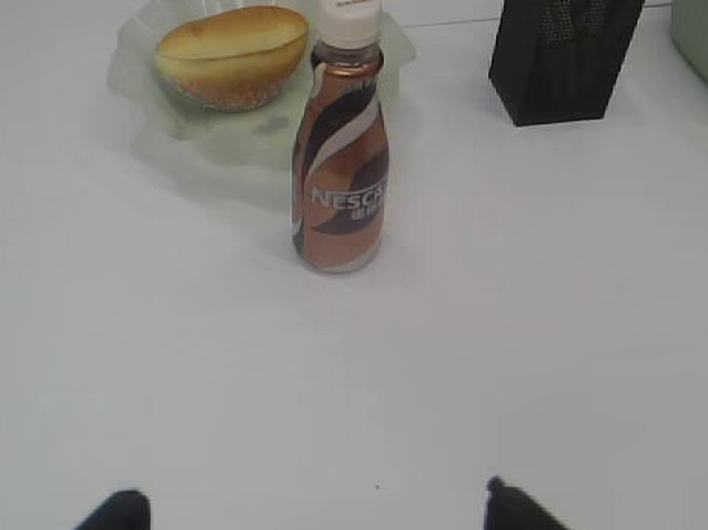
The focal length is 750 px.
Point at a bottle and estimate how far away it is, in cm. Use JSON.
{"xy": [341, 163], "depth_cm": 41.8}
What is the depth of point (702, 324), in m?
0.458
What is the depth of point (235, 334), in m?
0.453
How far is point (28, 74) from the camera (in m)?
0.627
